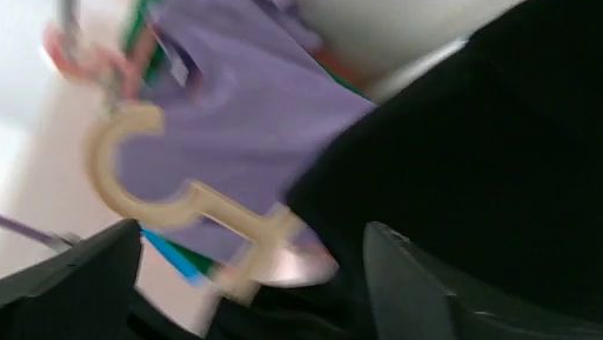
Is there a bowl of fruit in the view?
No, there is no bowl of fruit in view.
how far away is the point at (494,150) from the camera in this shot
0.22 metres.
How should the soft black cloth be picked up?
Pinch a fold gently and lift slowly
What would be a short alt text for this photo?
Beige hanger beside black and purple fabric
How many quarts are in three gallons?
12 quarts
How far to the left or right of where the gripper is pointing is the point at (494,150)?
Right: 0.12 metres.
